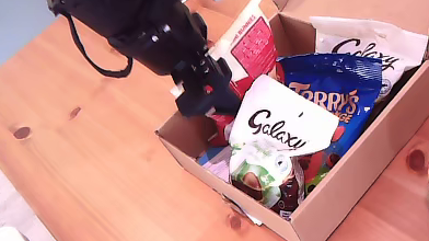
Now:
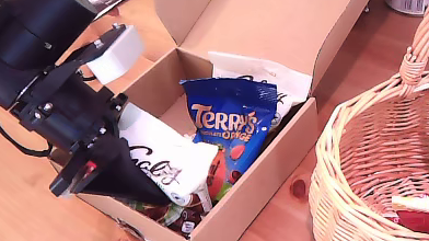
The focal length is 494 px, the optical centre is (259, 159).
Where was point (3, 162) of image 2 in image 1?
[121, 138]
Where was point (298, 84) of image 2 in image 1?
[411, 46]
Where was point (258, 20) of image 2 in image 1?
out of view
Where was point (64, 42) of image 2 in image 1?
moved
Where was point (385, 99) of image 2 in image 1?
out of view
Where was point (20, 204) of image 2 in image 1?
[137, 179]
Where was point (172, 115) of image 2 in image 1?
hidden
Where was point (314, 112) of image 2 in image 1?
out of view
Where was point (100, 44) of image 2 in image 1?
moved
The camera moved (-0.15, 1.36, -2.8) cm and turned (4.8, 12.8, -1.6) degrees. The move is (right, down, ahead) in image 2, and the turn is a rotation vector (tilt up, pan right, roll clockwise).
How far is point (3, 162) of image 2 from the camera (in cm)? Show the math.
Match in image 1: (121, 138)
Lens distortion: small
With the camera's turn undone = (121, 138) rotated by (-4.8, -12.8, 1.6) degrees = (-8, 174)
Shift in y = 174 - 162 = 12 px
Pixels from centre = 174 - 159 = 15 px
Depth = (focal length * move down - pixels from centre * move ahead) / shift = (494 * 1.36 - 15 * (-2.8)) / 12 = (671.84 - (-42)) / 12 = 713.84 / 12 = 59.5 cm
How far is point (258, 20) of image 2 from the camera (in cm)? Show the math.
Match in image 1: out of view, so can't triangulate
Depth ≈ 57.1 cm
